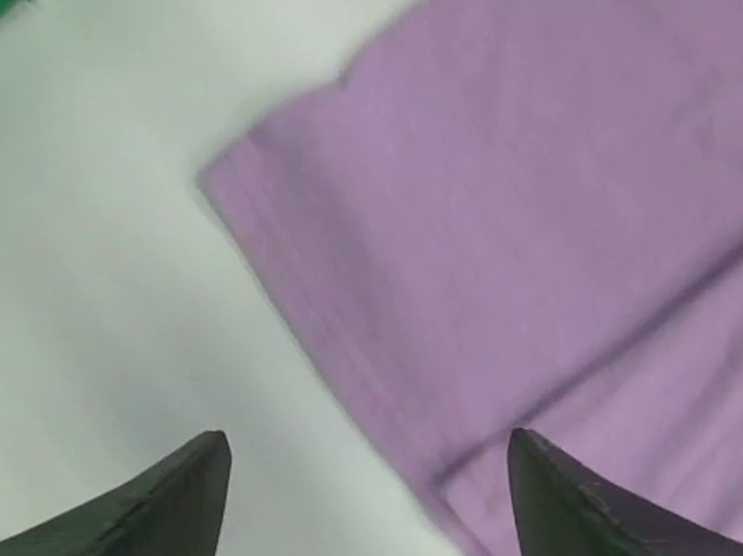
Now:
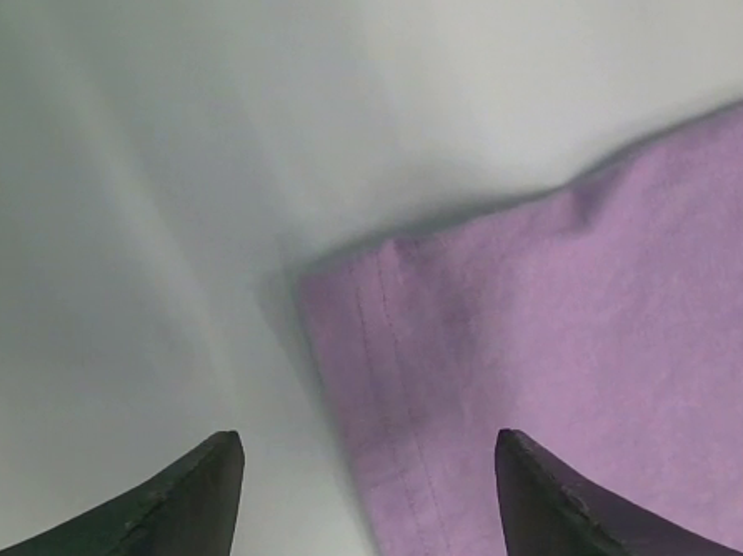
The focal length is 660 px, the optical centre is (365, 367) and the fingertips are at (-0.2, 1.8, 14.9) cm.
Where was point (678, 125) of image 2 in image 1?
[388, 24]
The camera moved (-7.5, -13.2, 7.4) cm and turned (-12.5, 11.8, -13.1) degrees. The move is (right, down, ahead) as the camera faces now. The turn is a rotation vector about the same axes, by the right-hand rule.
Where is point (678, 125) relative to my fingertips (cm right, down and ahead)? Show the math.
Same point in image 1: (388, 24)
Lens distortion: small
With the camera's turn undone = (388, 24) rotated by (12.5, -11.8, 13.1) degrees = (353, -185)
Disparity in x = 353 − 678 = -325 px
Pixels from centre = 353 − 365 = -12 px
Depth = (focal length × move right − pixels from centre × move ahead) / disparity = (660 × (-7.5) − (-12) × 7.4) / (-325) = (-4950 − (-88.8)) / (-325) = -4861.2 / (-325) = 15.0 cm
Right of the camera = (x − centre x) × depth / focal length = (678 − 365) × 15.0 / 660 = 7.1 cm
Down from the camera = (y − centre y) × depth / focal length = (125 − 367) × 15.0 / 660 = -5.5 cm
Offset = (right, down, depth) − fingertips = (7.1, -5.5, 15.0) − (-0.2, 1.8, 14.9) = (7.3, -7.3, 0.1) cm
Between the fingers? no
